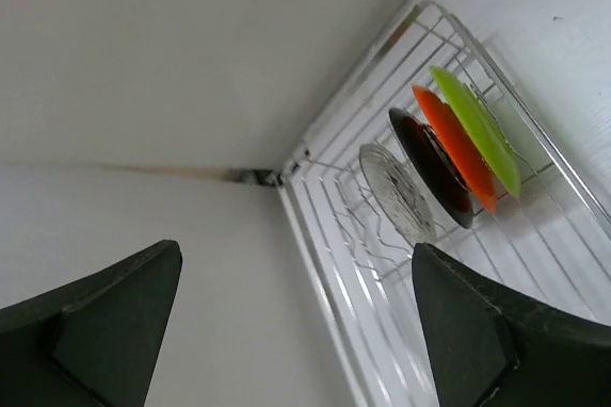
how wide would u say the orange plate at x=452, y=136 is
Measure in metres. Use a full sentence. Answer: To grasp the orange plate at x=452, y=136, the gripper must open about 0.02 m.
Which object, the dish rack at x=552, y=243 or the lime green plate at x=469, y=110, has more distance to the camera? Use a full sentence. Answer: For the dish rack at x=552, y=243 versus the lime green plate at x=469, y=110, the deeper object is the dish rack.
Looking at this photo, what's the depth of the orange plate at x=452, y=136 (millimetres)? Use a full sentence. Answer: The estimated depth of the orange plate at x=452, y=136 from the camera is 354 mm.
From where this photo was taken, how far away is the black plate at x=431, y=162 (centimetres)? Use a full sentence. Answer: The black plate at x=431, y=162 is at a depth of 38 cm.
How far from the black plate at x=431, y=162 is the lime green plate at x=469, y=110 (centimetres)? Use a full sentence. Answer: Taking depth into account, the lime green plate at x=469, y=110 and the black plate at x=431, y=162 are 6 cm apart.
